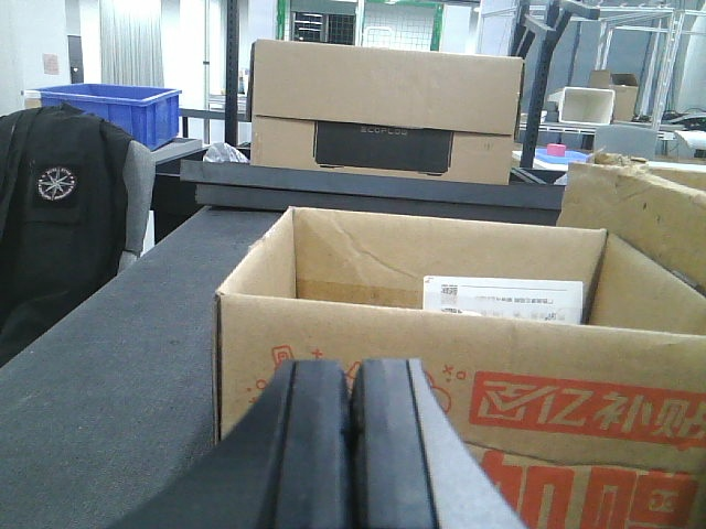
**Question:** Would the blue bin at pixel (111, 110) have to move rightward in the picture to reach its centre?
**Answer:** Yes

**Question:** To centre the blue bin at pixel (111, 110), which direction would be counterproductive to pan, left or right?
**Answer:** Right

